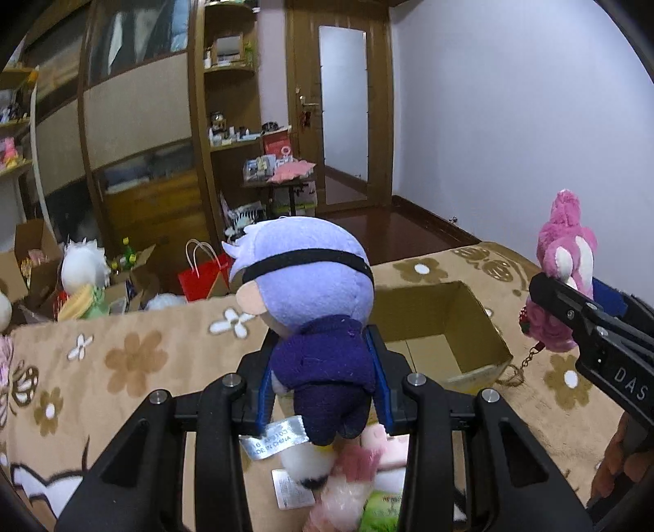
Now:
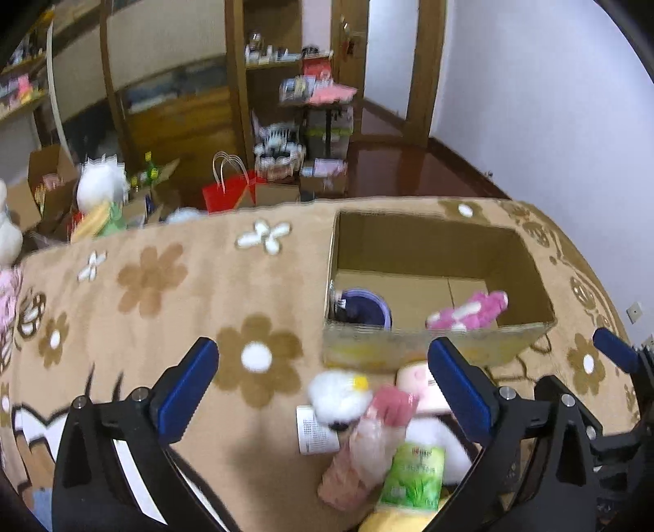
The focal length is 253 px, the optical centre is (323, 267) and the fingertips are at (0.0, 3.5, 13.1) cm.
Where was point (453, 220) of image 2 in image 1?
[401, 286]
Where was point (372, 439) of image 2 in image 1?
[340, 492]
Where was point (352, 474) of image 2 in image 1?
[327, 523]
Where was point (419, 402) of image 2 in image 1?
[381, 456]
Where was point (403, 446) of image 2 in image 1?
[373, 496]
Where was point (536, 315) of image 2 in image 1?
[491, 357]
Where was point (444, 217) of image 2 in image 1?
[390, 285]
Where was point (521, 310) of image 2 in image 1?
[478, 356]
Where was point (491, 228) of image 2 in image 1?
[438, 286]
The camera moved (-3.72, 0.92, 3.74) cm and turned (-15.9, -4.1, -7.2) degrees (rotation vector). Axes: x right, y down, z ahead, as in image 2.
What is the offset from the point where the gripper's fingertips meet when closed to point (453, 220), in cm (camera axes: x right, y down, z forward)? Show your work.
Same point in image 1: (401, 286)
Lens distortion: too large to triangulate
Estimated depth ≈ 26.8 cm
Right of the camera ≈ 15.4 cm
Down from the camera ≈ -5.5 cm
Offset = (right, down, depth) - fingertips = (15.4, -5.5, 26.8) - (0.0, 3.5, 13.1) = (15.4, -9.0, 13.7) cm
Between the fingers? no
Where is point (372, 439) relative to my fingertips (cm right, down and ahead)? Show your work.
Same point in image 1: (340, 492)
Lens distortion: too large to triangulate
Estimated depth ≈ 18.1 cm
Right of the camera ≈ 4.2 cm
Down from the camera ≈ 15.1 cm
Offset = (right, down, depth) - fingertips = (4.2, 15.1, 18.1) - (0.0, 3.5, 13.1) = (4.2, 11.6, 5.0) cm
Between the fingers? no
